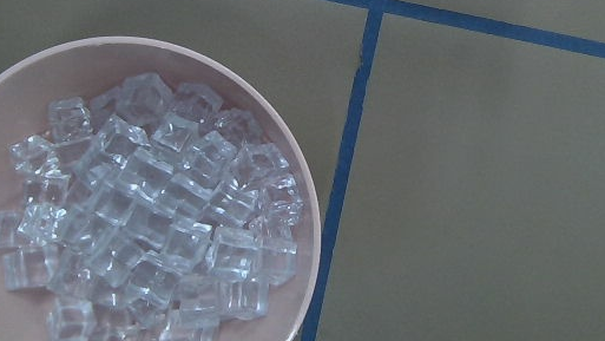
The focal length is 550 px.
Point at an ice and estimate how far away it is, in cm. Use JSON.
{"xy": [72, 316], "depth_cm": 31.9}
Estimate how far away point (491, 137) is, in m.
0.371
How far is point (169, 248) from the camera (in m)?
0.313
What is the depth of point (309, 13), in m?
0.369
